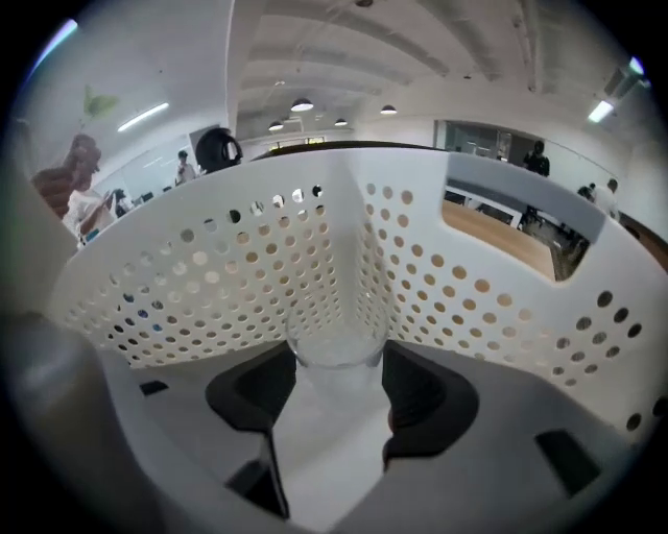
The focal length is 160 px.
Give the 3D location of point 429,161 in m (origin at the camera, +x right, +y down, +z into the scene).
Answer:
(0.051, -0.058, 0.072)

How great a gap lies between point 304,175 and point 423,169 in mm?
80

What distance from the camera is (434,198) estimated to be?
79mm

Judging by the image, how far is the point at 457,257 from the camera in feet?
0.27

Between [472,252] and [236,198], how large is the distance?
14.5 cm

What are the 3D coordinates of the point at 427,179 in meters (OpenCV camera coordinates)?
(0.051, -0.049, 0.078)

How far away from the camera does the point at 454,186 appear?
3.446ft

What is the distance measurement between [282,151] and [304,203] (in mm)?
737

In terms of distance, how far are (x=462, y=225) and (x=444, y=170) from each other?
58.5 centimetres

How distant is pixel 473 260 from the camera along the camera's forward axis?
0.07 metres

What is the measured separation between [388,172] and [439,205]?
4.2 cm

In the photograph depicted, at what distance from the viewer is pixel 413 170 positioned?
82 mm

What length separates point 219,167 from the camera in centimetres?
47.4

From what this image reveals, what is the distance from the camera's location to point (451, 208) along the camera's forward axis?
2.036 ft

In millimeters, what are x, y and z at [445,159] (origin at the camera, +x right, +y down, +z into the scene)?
(56, -56, 65)

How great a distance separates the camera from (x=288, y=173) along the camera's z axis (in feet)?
0.33

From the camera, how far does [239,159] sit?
0.55 meters
